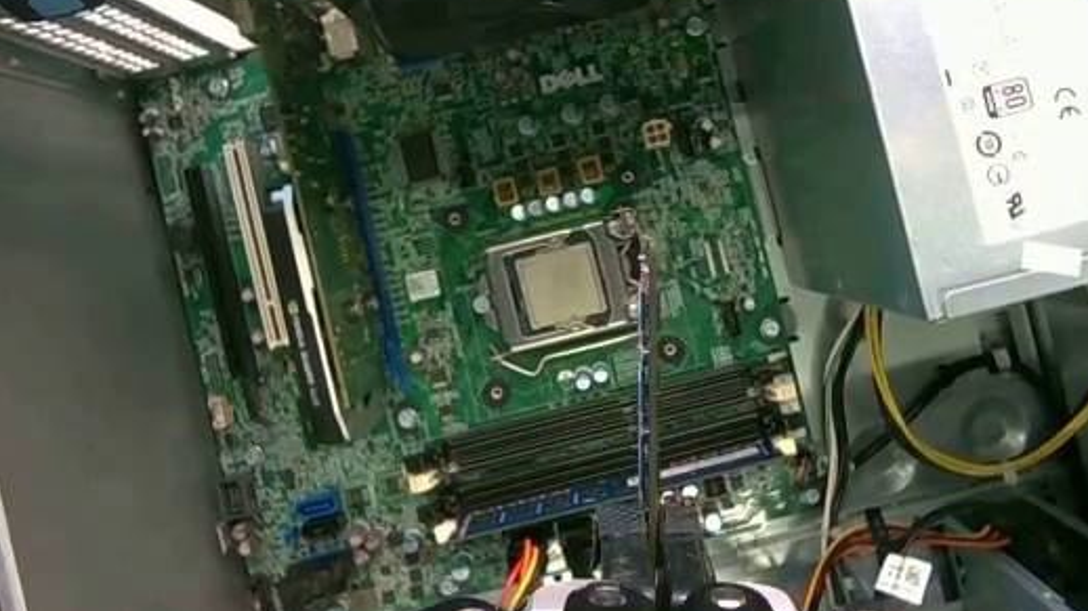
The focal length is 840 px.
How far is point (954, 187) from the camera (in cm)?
21.2
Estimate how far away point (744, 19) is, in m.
0.328
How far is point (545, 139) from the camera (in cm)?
35.3
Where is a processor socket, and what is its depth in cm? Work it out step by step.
Position in the image: (557, 286)
Edges: (491, 303), (625, 272)
Span in the image = √((625 − 491)² + (303 − 272)²) = 138 px
Physical span ≈ 5.7 cm
Depth = focal length × physical span / span in the image = 840 × 5.7 / 138 = 34.7 cm
